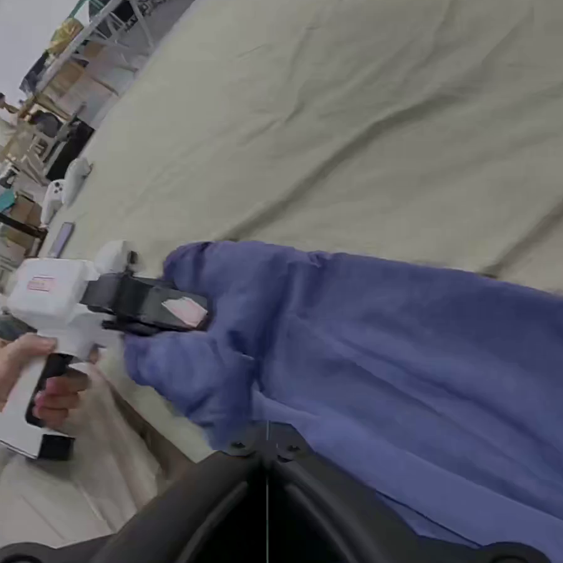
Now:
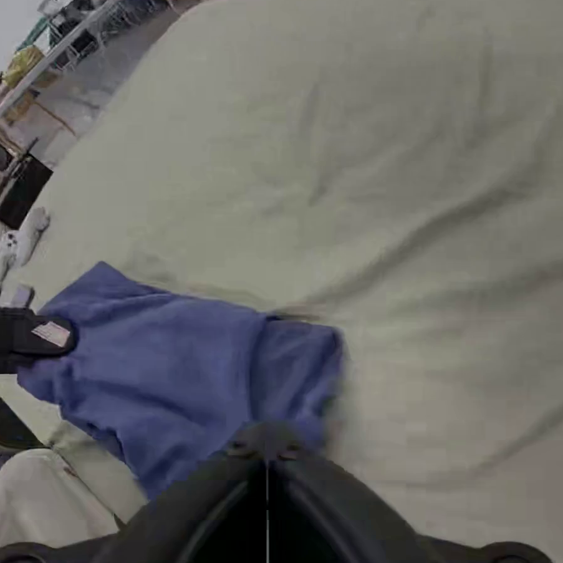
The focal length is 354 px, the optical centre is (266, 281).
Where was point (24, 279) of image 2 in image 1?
[68, 218]
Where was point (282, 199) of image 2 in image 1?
[268, 124]
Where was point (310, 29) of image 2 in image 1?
out of view
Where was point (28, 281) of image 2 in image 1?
[72, 219]
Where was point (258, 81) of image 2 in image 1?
[265, 33]
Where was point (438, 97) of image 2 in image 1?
[406, 29]
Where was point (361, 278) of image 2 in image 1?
[317, 175]
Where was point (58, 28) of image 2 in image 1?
[101, 1]
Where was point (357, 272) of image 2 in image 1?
[314, 171]
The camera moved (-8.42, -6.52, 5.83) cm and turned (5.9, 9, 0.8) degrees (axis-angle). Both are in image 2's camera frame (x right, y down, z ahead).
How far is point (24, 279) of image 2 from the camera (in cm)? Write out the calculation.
Match in image 1: (68, 218)
Lens distortion: too large to triangulate
Depth ~ 63.7 cm
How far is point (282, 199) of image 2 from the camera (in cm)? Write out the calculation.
Match in image 1: (268, 124)
Lens distortion: too large to triangulate
Depth ~ 37.4 cm
